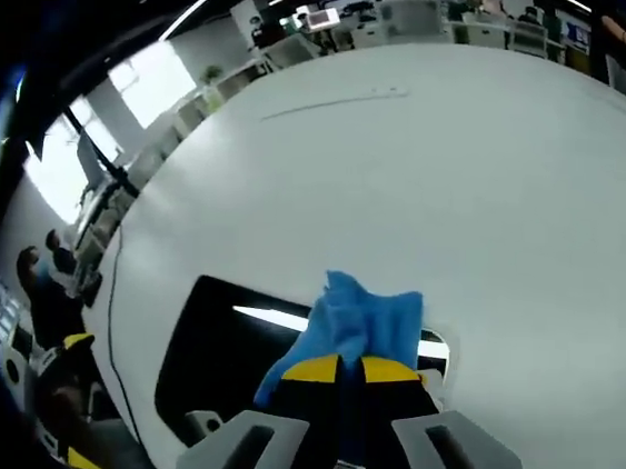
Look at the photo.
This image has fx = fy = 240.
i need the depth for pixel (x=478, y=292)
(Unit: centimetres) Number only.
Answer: 11.8
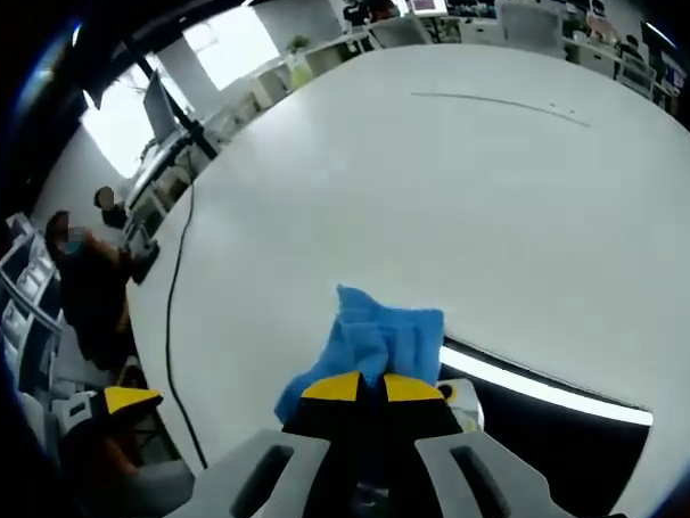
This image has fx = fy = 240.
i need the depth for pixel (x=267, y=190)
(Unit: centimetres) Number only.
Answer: 29.3
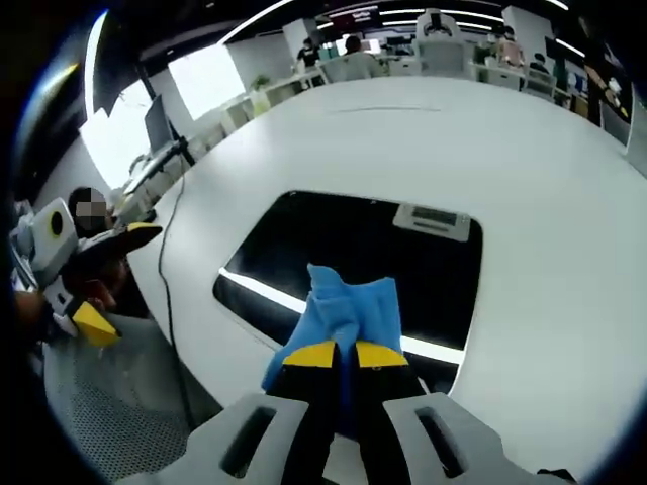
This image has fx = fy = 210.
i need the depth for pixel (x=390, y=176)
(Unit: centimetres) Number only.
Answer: 23.5
